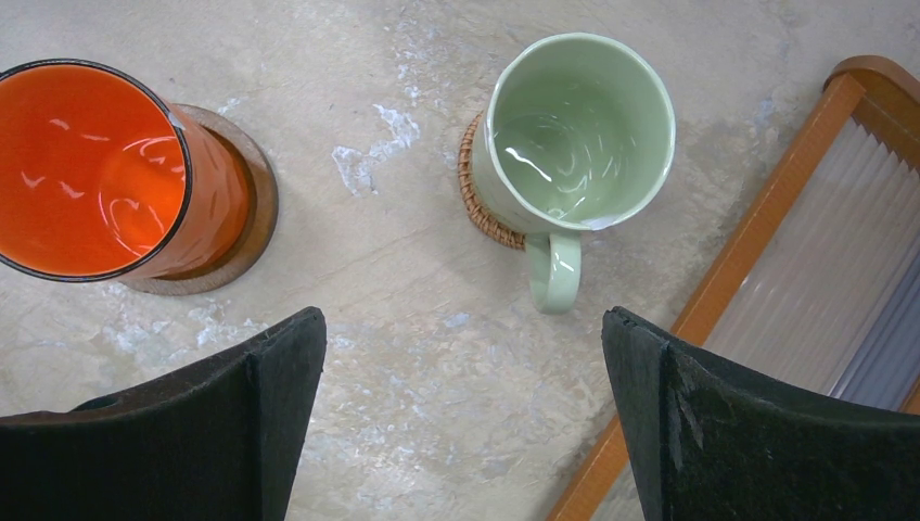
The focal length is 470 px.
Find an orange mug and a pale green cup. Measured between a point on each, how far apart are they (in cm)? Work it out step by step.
Orange mug: at (126, 194), depth ≈ 25.8 cm
Pale green cup: at (573, 145), depth ≈ 29.2 cm
Difference in the image plane ≈ 25.7 cm
Depth difference = 29.2 - 25.8 = 3.4 cm
Straight-line distance = √(difference in the image plane² + depth difference²) = √(25.7² + 3.4²) = 25.9 cm
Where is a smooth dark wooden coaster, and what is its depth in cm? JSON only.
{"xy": [190, 282], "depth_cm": 26.9}
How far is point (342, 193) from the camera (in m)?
0.288
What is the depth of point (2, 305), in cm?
26.4
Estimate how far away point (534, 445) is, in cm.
30.2
